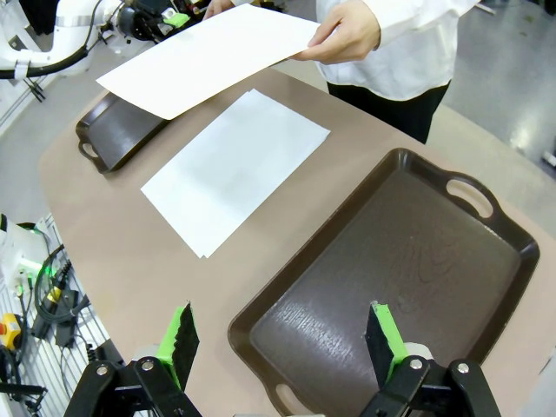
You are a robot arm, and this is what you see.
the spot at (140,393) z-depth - 83 mm
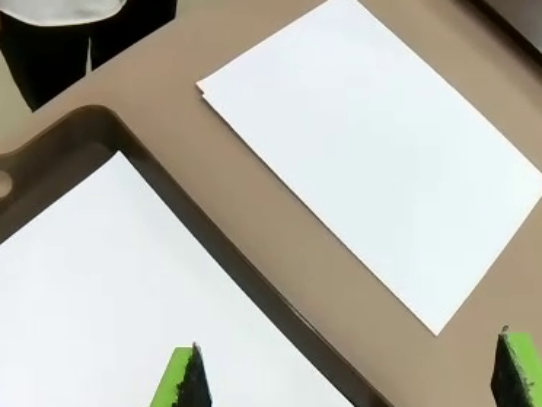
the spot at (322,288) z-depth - 428 mm
